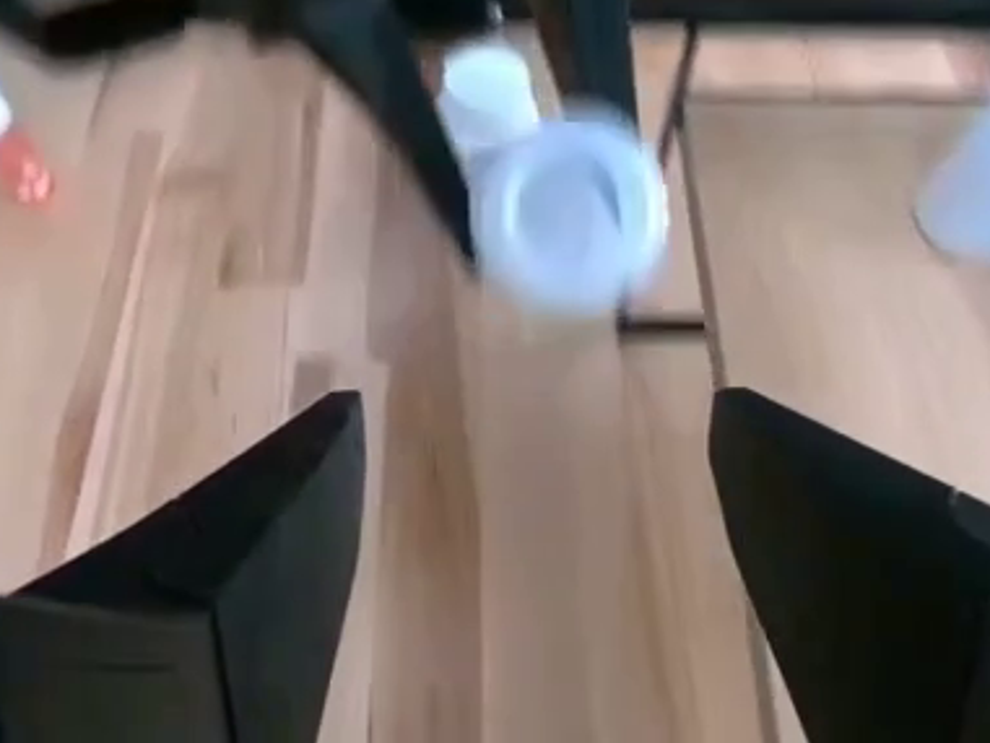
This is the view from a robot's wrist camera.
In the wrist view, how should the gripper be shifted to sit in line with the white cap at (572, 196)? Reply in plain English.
Roughly 0.3 in right and 0.7 in up.
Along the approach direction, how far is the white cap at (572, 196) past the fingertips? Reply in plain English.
1.8 in more.
